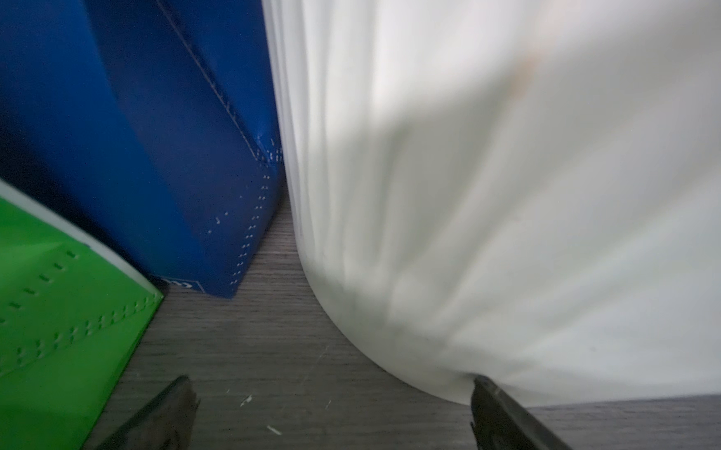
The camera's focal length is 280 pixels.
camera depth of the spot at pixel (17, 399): 8.8 centimeters
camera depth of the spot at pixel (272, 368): 13.3 centimeters
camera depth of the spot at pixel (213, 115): 9.9 centimeters
